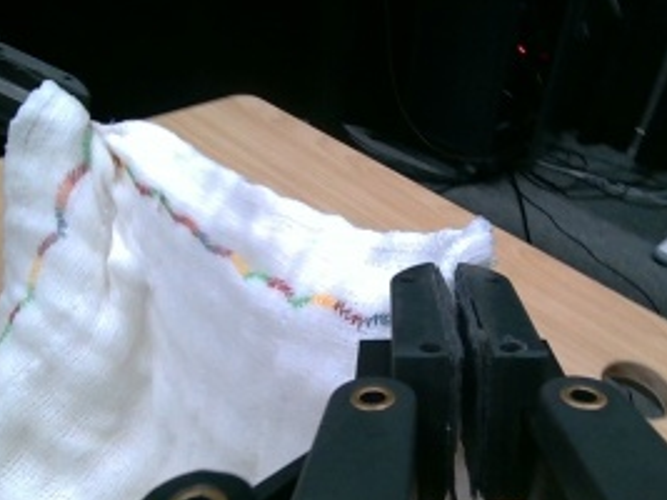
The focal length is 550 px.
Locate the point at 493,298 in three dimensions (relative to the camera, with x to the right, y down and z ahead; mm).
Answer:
(27, 8, 90)

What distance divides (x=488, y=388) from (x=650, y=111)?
7.292 feet

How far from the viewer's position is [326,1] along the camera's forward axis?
1377 mm

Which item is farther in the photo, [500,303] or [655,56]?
[655,56]

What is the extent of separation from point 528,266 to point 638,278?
124.5 centimetres

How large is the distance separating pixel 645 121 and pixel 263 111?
1.80 meters

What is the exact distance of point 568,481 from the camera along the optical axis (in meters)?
0.06

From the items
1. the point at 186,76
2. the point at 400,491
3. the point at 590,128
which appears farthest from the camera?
the point at 590,128

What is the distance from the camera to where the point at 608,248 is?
1.57 metres

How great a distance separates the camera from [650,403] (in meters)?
0.34

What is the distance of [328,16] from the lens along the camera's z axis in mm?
1404

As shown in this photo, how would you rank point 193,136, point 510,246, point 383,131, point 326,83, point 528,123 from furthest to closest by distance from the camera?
point 383,131, point 528,123, point 326,83, point 193,136, point 510,246

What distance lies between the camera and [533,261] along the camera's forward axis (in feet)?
1.48

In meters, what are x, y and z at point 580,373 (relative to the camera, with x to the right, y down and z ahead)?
(0.174, 0.087, 0.362)

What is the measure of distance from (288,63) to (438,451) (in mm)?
1433

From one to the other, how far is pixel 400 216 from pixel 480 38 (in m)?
1.12

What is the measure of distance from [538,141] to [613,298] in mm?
1297

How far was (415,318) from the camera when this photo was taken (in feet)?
0.28

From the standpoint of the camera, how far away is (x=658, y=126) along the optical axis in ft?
6.17

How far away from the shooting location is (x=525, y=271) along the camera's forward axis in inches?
17.36

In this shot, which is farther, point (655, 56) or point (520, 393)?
point (655, 56)

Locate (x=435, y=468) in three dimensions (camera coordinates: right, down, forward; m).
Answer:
(0.015, 0.031, 0.075)

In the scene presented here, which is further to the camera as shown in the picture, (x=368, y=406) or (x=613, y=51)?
(x=613, y=51)
